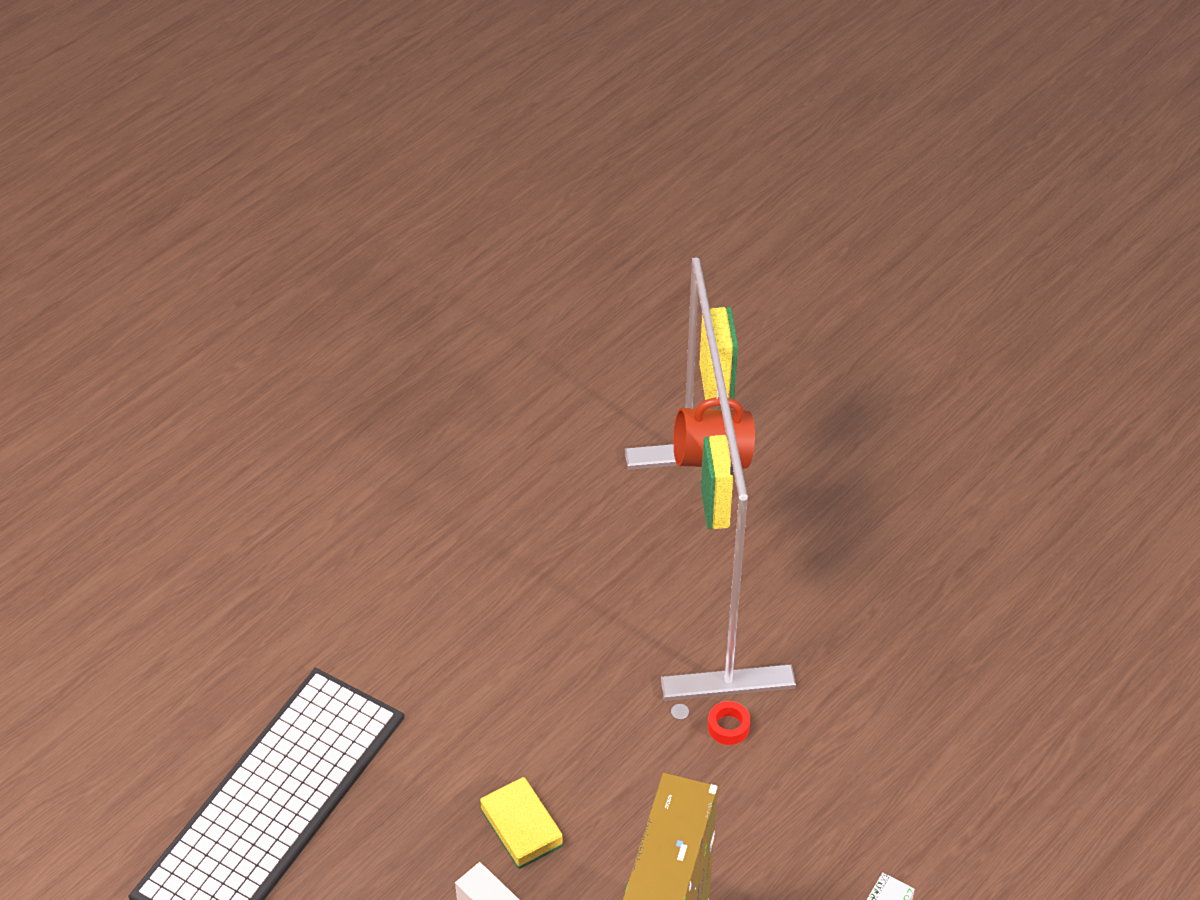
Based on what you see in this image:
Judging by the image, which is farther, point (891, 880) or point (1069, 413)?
point (1069, 413)

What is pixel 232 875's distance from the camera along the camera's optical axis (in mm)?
2396

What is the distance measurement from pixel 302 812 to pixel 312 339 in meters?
0.759

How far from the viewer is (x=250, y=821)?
2.440 m

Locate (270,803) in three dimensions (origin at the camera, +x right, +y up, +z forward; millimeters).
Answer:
(-379, -407, 2456)

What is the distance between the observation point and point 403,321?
296.9 cm

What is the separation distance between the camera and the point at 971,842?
2.442 metres

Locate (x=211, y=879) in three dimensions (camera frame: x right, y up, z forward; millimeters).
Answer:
(-436, -482, 2393)

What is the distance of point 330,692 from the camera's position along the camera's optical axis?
255.4cm

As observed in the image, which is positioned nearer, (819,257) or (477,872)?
(477,872)

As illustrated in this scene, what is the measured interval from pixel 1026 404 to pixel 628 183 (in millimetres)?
686

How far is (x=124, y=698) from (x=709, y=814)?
2.664ft

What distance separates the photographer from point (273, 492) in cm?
277.3

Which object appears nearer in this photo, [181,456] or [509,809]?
[509,809]

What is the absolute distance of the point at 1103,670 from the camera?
8.510 feet

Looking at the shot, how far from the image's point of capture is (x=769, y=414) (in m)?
2.859

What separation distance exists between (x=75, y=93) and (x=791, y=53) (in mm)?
1110
